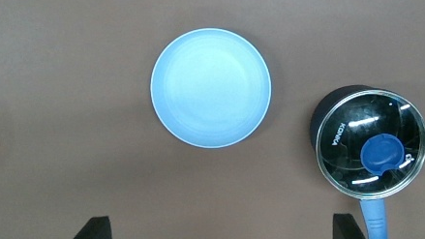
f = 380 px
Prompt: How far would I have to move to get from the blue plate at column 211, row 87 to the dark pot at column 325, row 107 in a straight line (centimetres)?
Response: ~19.5 centimetres.

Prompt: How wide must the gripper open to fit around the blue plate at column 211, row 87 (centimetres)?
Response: ~20.2 centimetres.

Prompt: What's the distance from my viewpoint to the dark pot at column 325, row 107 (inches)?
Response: ~23.6 inches.

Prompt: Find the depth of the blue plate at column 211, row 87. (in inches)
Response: ~25.5 inches.

